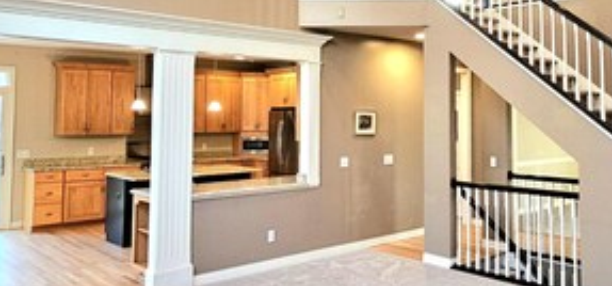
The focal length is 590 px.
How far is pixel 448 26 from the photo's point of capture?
19.8ft

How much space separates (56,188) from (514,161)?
21.7 feet

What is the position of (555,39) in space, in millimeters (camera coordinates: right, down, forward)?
(2712, -1118, 6059)

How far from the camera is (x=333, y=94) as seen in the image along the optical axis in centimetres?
690

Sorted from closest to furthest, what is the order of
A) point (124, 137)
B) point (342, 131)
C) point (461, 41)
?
point (461, 41), point (342, 131), point (124, 137)

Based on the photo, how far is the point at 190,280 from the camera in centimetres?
583

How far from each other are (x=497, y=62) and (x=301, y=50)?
2.19 meters

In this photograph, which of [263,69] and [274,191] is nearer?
[274,191]

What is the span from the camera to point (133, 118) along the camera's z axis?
9667mm

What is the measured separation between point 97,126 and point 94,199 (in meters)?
1.09

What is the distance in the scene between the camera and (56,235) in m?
8.49

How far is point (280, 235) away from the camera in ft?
21.4

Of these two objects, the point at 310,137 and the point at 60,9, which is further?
the point at 310,137

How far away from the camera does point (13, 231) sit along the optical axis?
8.77 meters

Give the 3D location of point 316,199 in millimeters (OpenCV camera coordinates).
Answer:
(148, 620, 6815)

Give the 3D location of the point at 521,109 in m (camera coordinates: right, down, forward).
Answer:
(2.05, -0.32, 5.41)

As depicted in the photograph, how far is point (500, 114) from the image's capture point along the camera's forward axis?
804cm

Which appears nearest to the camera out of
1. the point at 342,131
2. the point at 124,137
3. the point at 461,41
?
the point at 461,41

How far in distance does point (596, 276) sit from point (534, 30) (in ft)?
8.70

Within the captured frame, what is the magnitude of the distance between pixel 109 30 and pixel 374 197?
12.3 ft

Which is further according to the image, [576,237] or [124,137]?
[124,137]

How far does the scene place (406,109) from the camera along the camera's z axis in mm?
7700

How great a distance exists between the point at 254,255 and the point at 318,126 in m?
1.54
